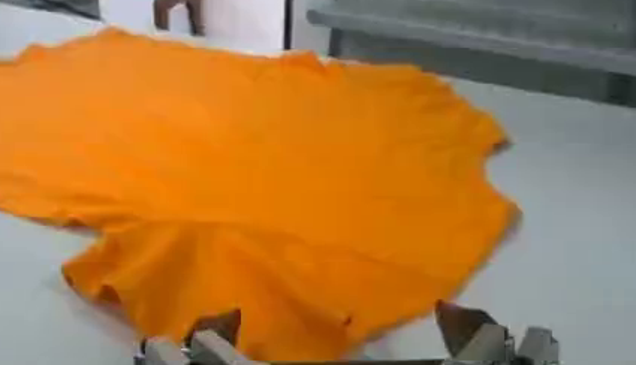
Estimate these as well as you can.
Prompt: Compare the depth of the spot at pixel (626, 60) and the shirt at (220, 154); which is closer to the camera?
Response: shirt at (220, 154)

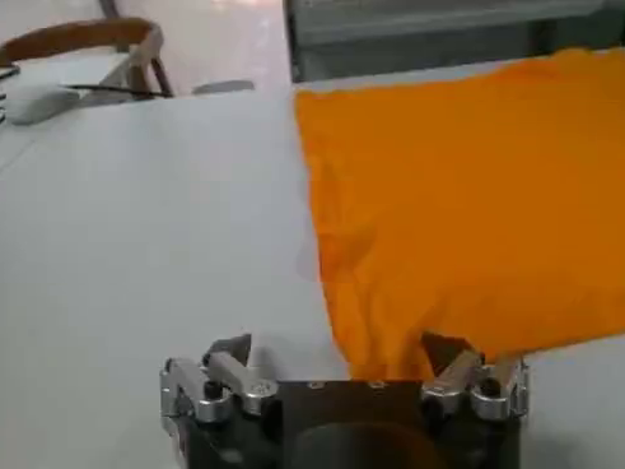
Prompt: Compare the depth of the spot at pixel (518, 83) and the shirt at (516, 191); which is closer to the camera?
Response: shirt at (516, 191)

